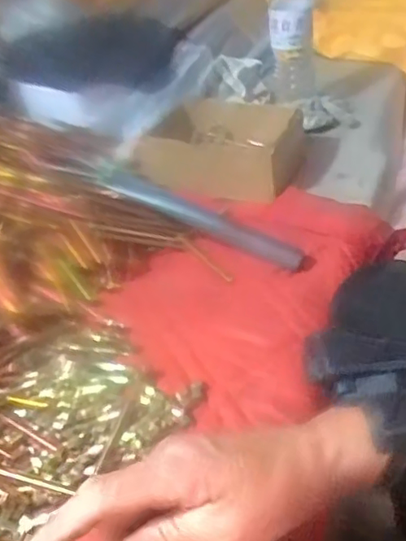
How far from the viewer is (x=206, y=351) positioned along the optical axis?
52.4cm

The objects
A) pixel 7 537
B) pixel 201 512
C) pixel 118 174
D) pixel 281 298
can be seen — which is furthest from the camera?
pixel 118 174

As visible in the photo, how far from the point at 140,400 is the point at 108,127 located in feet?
1.816

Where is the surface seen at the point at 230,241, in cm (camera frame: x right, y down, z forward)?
(3.0, -3.1, 63.6)

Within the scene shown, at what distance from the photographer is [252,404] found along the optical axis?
470mm

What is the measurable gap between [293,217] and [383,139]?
11.88 inches

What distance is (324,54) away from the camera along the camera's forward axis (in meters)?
1.162

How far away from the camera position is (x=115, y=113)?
917 mm

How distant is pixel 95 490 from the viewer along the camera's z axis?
27.0cm

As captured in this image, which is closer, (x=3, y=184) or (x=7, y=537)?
(x=7, y=537)

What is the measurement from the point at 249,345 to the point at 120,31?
21.56 inches

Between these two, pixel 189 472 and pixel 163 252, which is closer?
pixel 189 472

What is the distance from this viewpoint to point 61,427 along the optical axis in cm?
47.9

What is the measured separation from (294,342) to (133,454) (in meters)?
0.167

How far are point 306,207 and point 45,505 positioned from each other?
423mm

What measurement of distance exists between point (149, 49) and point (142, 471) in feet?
2.357

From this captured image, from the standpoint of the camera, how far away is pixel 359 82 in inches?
42.15

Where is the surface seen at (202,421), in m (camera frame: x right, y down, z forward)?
(0.000, 0.118, 0.464)

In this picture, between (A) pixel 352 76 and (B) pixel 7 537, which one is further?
(A) pixel 352 76

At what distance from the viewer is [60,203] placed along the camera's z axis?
0.642m

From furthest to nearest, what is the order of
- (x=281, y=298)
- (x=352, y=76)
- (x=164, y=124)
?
(x=352, y=76), (x=164, y=124), (x=281, y=298)

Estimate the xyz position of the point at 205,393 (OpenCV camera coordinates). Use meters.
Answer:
(0.002, 0.101, 0.485)

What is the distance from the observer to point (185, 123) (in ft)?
2.827
